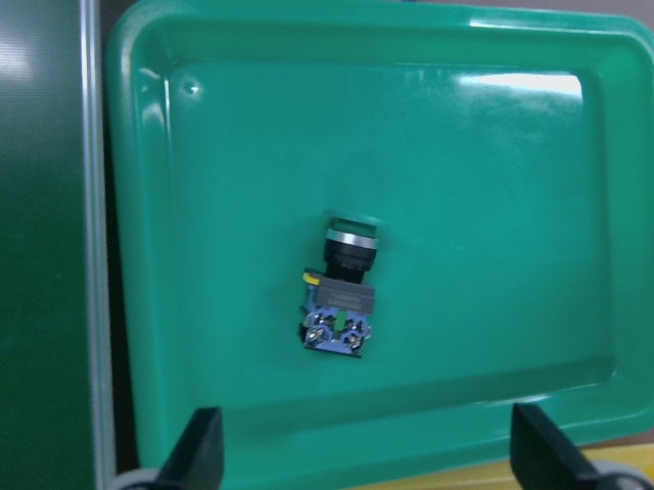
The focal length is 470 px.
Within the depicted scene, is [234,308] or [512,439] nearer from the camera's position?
[512,439]

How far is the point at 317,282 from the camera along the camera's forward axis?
0.825 ft

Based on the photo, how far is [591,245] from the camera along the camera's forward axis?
1.037 feet

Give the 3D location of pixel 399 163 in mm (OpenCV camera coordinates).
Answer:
(39, -47, 283)

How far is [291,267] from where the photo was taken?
0.27m

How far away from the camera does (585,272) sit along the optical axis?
316 millimetres

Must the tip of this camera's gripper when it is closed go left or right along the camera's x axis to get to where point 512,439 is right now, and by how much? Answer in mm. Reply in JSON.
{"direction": "right", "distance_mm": 44}

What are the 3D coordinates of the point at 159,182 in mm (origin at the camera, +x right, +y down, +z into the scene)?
(-89, -31, 244)

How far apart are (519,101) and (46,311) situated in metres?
0.28

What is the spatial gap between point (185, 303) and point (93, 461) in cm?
8.9

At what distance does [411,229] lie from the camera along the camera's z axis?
28.6 centimetres

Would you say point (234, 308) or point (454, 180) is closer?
point (234, 308)

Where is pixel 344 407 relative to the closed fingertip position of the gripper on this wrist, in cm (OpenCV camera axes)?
(-0.4, 3.9, 12.3)

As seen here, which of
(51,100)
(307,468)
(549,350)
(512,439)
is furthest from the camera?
(549,350)

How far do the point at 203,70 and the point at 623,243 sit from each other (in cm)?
28.9

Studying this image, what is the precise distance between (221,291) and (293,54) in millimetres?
137

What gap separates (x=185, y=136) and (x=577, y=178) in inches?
9.77

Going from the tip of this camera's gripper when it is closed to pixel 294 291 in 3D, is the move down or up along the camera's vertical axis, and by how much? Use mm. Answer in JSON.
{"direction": "up", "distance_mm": 31}

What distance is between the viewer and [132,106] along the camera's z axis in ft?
0.73

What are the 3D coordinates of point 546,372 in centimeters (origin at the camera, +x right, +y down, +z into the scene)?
(14.1, 8.7, 31.3)

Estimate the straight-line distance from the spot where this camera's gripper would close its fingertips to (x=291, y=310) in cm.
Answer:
12.1

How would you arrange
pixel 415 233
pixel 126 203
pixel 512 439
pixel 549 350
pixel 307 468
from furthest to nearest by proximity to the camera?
pixel 549 350 → pixel 415 233 → pixel 307 468 → pixel 126 203 → pixel 512 439

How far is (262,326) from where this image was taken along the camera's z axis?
27.0 centimetres

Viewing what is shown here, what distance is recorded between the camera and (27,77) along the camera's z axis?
0.585 feet

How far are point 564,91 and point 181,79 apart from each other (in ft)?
0.78

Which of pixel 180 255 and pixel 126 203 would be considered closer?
pixel 126 203

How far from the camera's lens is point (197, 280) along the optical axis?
0.26 meters
